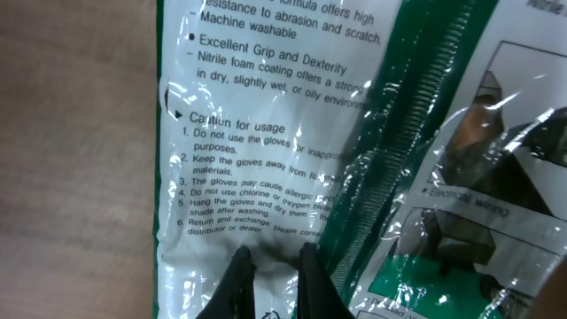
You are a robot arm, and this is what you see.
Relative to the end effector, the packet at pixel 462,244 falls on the right.
